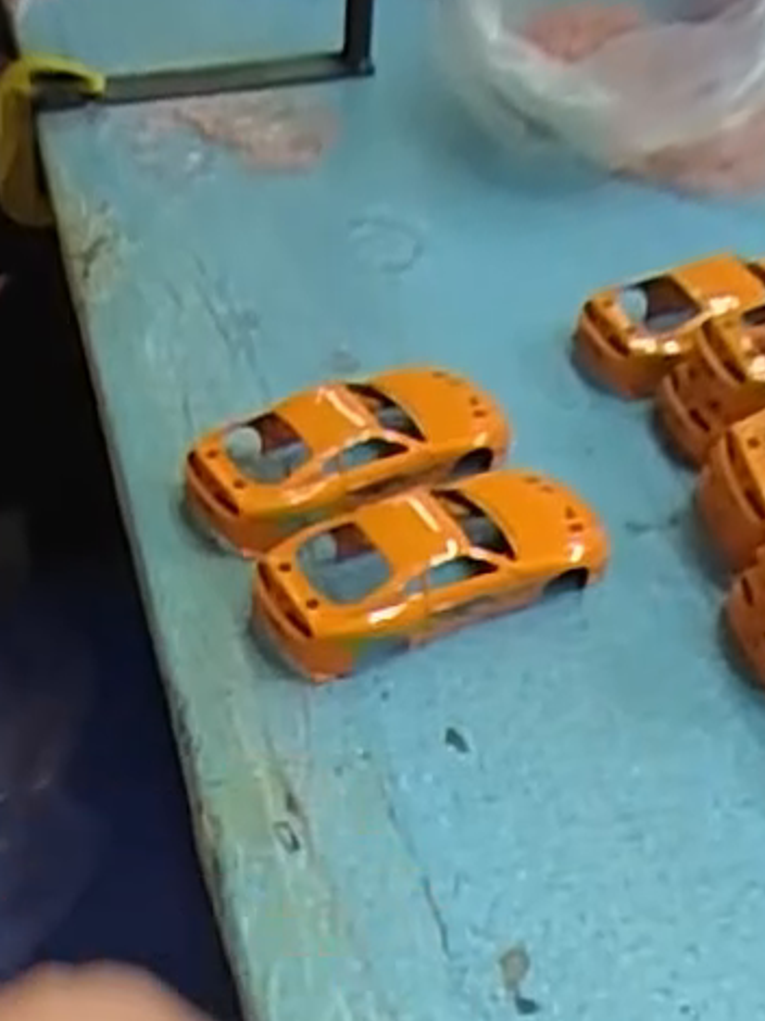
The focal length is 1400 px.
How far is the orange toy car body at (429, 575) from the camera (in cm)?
48.5
